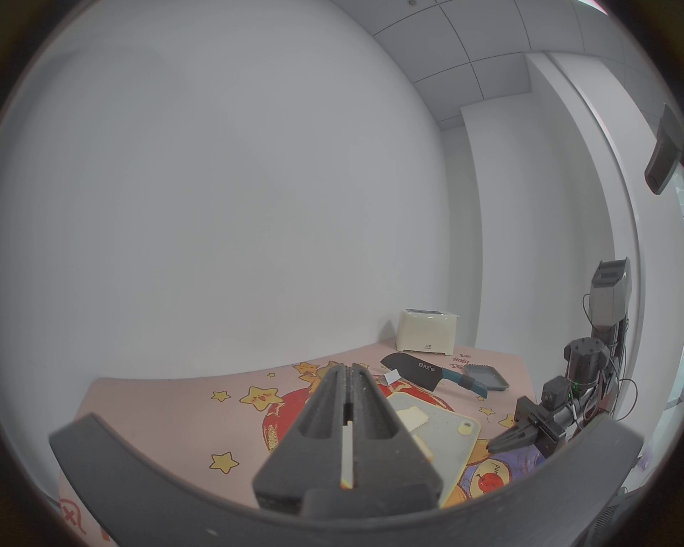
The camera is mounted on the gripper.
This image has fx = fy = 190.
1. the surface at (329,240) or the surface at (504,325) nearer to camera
surface at (329,240)
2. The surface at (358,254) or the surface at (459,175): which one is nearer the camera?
surface at (358,254)
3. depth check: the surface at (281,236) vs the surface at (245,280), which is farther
surface at (281,236)
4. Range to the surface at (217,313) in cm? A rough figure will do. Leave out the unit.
36
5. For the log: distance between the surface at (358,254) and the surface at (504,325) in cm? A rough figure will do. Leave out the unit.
135
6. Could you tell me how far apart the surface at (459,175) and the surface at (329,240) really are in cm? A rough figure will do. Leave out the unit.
179
